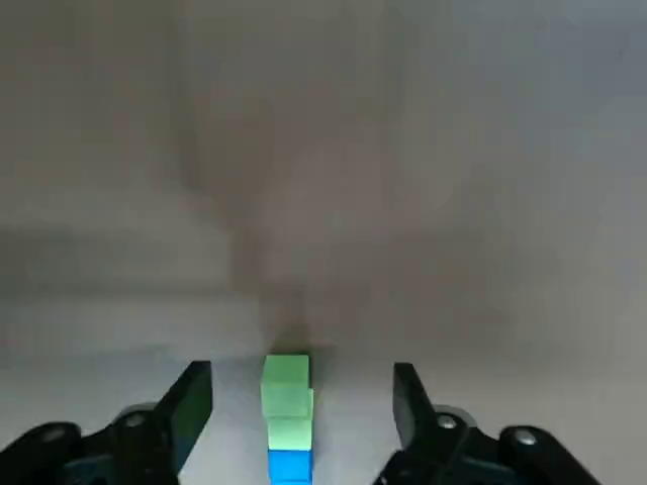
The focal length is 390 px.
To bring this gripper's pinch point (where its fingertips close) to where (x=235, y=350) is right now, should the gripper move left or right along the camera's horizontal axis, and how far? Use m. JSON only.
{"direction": "left", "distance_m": 0.033}

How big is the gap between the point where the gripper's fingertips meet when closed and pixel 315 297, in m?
0.033

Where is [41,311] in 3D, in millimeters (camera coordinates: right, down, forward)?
(-123, 28, 169)

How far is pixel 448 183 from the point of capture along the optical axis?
6.09 inches

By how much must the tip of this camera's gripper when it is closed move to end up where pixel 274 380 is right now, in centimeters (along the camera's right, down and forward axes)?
(-1.3, 0.4, 0.7)

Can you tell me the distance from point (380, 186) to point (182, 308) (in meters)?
0.100

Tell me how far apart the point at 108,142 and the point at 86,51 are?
0.102 feet

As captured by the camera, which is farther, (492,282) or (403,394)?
(492,282)

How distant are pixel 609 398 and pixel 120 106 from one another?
0.844 feet

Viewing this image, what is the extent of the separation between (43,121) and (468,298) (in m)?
0.182

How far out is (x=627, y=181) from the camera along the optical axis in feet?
0.514

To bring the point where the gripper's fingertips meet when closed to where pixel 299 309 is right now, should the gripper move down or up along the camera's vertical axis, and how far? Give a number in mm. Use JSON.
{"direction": "up", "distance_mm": 24}

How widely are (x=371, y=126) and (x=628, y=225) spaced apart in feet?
0.384

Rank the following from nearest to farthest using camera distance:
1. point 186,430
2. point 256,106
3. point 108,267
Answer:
point 186,430 < point 256,106 < point 108,267

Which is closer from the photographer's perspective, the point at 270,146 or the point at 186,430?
the point at 186,430

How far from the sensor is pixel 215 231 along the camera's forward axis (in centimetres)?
15.9

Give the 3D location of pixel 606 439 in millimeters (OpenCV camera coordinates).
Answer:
(148, 101, 205)

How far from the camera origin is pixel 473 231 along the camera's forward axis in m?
0.162

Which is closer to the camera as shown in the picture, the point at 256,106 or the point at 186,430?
the point at 186,430

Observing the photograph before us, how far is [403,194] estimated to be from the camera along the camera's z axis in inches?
6.14

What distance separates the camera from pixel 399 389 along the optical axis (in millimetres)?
128

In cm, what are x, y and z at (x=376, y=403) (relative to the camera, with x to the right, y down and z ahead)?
(2.5, 7.7, 19.3)

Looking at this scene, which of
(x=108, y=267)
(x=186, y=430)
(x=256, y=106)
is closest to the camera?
(x=186, y=430)

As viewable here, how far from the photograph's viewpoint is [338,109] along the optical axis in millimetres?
144

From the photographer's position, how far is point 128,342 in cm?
17.6

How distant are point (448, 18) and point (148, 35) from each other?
103 millimetres

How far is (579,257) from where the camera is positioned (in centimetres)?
16.8
